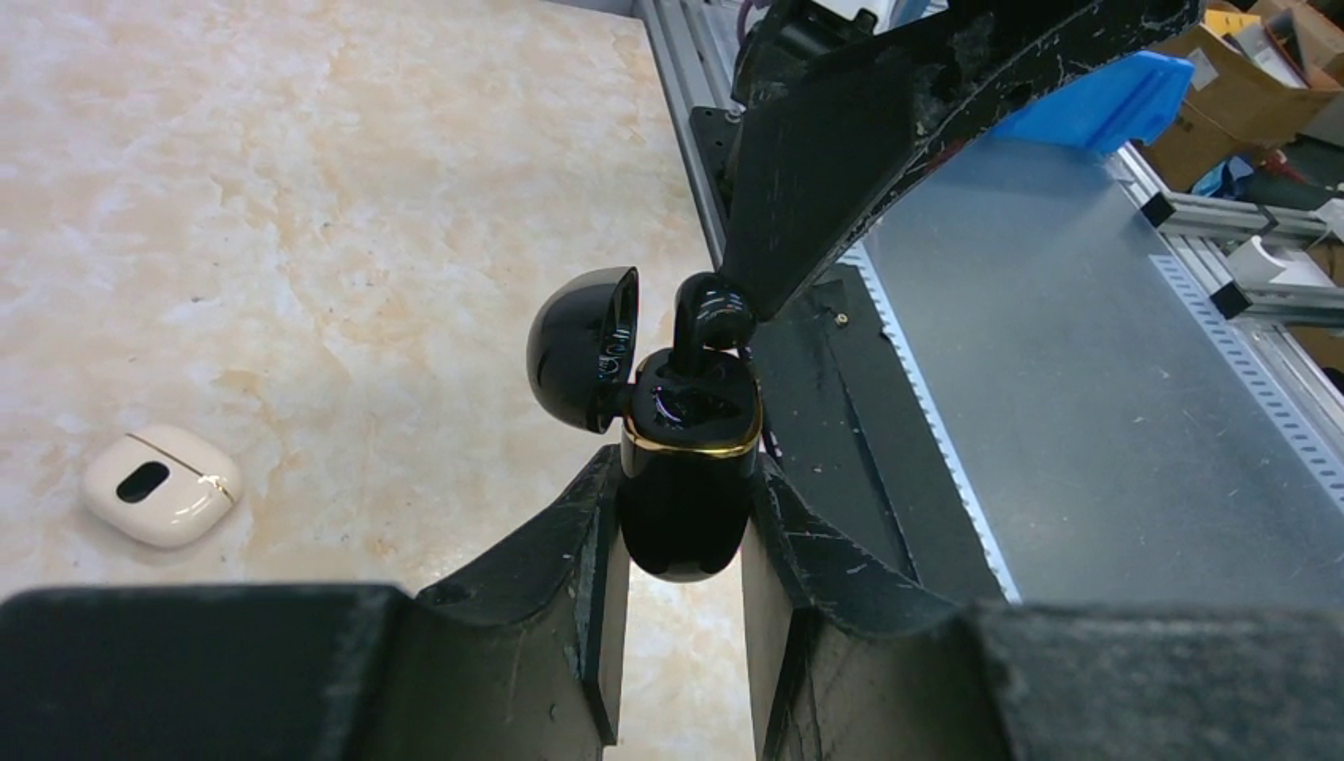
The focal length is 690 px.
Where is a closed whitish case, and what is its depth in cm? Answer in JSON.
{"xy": [157, 485], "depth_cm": 27.6}
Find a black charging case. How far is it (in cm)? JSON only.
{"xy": [685, 478], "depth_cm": 10.4}
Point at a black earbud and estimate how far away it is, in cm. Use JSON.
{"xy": [709, 317], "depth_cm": 13.6}
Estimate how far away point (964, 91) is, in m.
0.146
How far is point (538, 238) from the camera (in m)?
0.451
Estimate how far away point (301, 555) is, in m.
0.299
